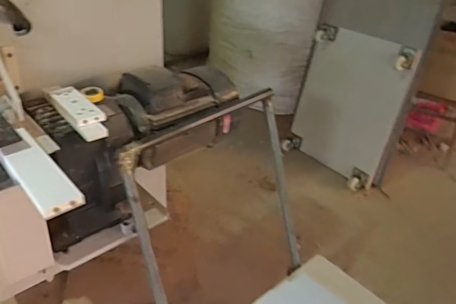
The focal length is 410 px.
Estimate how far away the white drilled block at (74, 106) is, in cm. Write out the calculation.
Edge pixels: (48, 93), (106, 120)
Real size ≈ 16.0 cm
Size in pixels = √((106 - 48)² + (120 - 93)²) = 64 px
Depth = focal length · real size / size in pixels = 410 · 16.0 / 64 = 102.5 cm
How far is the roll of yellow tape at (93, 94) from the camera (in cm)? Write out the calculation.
Edge pixels: (80, 91), (104, 91)
Real size ≈ 6.4 cm
Size in pixels = 104 - 80 = 24 px
Depth = focal length · real size / size in pixels = 410 · 6.4 / 24 = 109.3 cm
